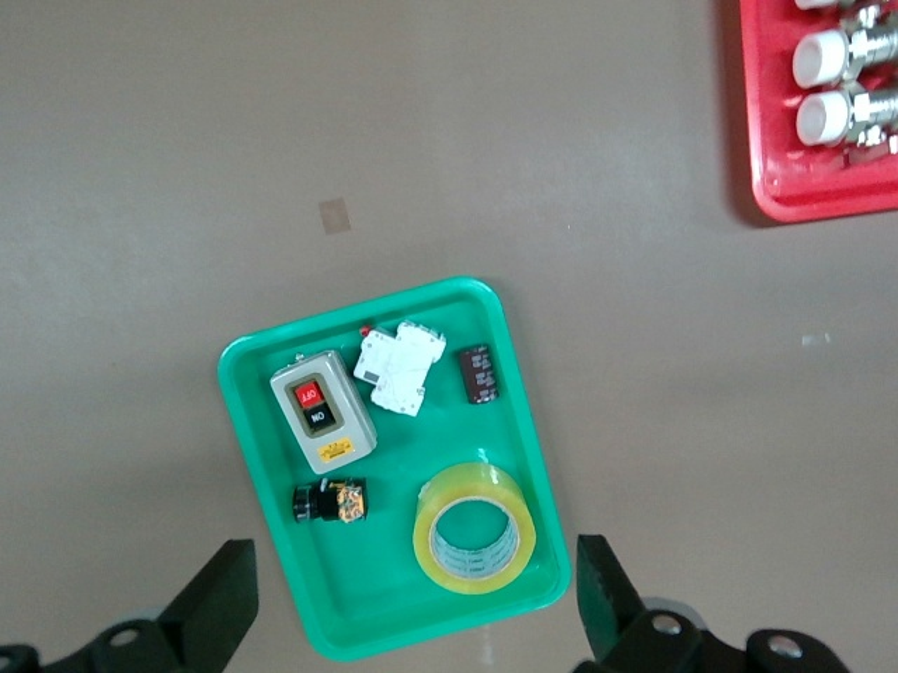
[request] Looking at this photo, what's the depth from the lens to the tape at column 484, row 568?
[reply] Around 51.1 centimeters.
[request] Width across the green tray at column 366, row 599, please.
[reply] Around 26.0 centimeters.
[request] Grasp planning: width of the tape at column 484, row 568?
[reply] Around 10.8 centimeters.
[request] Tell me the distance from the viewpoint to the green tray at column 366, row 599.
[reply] Around 54.9 centimeters.
